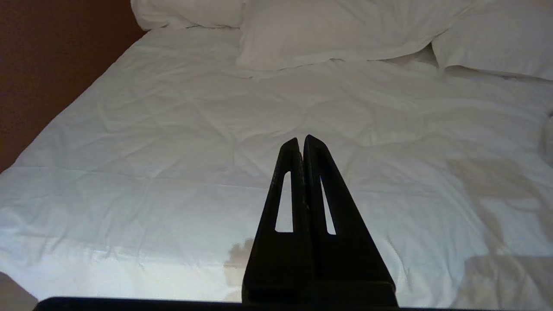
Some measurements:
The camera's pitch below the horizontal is 45°.
